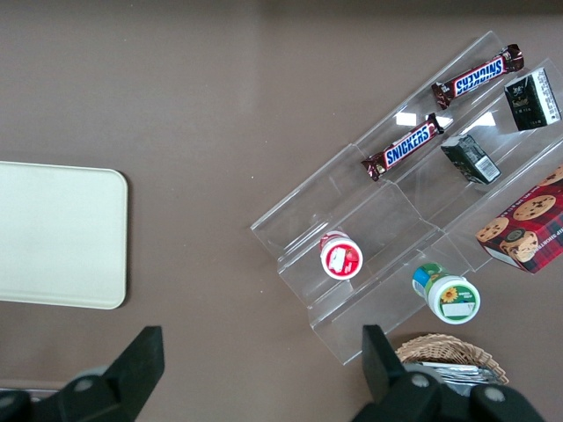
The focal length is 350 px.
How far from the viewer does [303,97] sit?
0.587 meters

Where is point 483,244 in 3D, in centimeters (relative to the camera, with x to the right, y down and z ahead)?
(26.1, 4.8, 46.6)

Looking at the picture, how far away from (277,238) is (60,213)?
0.396m

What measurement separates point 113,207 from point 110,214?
0.013 meters

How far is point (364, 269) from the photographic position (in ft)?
1.971

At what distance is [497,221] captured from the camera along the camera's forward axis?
462mm

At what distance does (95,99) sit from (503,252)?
663 mm

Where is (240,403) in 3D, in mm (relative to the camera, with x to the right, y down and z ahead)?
(-88, 369, 663)

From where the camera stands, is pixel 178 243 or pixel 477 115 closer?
pixel 477 115

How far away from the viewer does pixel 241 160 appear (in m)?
0.605

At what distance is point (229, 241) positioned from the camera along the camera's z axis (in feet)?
2.044

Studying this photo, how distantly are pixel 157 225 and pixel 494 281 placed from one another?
598 mm

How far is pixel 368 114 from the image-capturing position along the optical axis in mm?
586

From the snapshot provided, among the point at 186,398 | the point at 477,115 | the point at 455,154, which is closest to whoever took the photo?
the point at 455,154

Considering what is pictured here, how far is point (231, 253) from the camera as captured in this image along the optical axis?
62.5 cm

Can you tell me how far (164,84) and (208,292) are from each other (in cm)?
37.2

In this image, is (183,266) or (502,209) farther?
(183,266)

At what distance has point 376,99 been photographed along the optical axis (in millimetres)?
582

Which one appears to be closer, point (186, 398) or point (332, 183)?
point (332, 183)

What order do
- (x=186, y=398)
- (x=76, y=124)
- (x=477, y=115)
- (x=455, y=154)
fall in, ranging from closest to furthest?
(x=455, y=154) < (x=477, y=115) < (x=76, y=124) < (x=186, y=398)

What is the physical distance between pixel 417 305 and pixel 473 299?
0.512ft

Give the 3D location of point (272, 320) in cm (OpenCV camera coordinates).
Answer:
(-2.7, 20.5, 63.6)

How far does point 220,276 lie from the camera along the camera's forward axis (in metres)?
0.631
